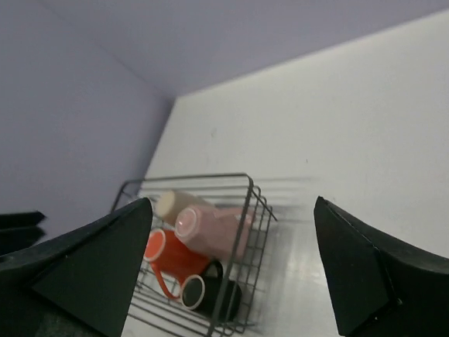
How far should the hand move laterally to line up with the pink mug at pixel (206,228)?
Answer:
2.0 in left
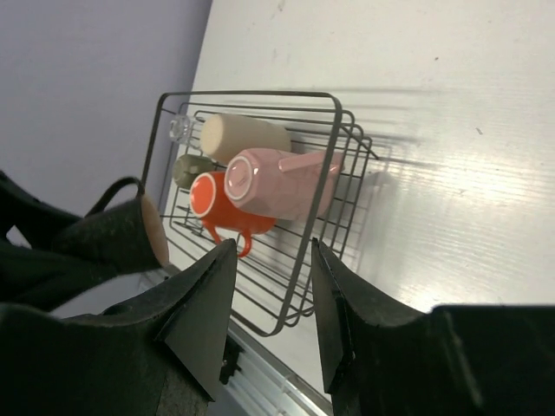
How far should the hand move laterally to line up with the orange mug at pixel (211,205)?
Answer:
3.3 in left
